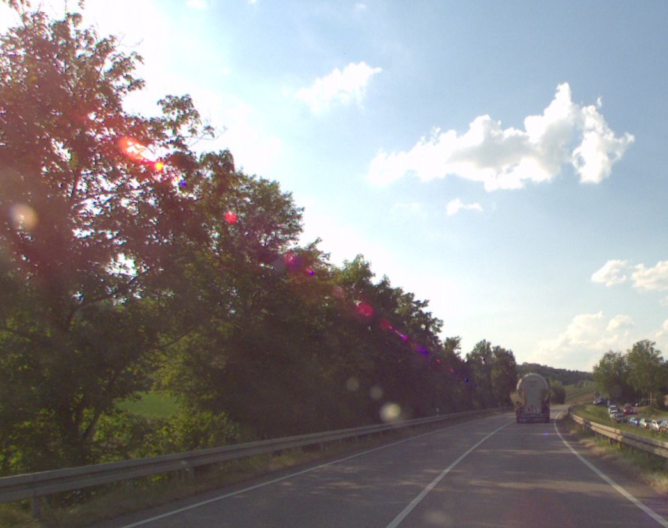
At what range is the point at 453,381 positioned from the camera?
57305mm

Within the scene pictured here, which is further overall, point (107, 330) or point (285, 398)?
point (285, 398)

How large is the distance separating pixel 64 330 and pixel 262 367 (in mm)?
8008

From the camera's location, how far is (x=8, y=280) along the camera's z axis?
719 inches

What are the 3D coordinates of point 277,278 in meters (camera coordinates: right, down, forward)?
(-1.95, 0.61, 25.23)

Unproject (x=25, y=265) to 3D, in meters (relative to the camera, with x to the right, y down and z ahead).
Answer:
(-7.29, 0.26, 18.02)

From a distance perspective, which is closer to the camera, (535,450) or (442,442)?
(535,450)

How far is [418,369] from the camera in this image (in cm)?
4369

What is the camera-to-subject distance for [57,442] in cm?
1921

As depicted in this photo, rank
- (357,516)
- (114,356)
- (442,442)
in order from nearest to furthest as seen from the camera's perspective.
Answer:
(357,516) → (114,356) → (442,442)

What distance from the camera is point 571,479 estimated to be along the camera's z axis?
11428 mm

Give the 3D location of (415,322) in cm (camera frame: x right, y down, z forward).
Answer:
(586, 397, 4494)

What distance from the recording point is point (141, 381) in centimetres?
2134

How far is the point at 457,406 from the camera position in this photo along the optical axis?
65422 millimetres

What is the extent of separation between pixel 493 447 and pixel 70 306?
45.2ft

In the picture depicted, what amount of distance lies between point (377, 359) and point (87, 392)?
23.4 metres

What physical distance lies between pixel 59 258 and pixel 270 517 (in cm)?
1075

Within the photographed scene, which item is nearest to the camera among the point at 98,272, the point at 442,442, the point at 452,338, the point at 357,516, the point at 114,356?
the point at 357,516

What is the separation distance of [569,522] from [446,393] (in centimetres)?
5672

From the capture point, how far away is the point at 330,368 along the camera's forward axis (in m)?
30.2

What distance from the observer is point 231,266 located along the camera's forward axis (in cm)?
1838

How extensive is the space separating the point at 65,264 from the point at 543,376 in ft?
115
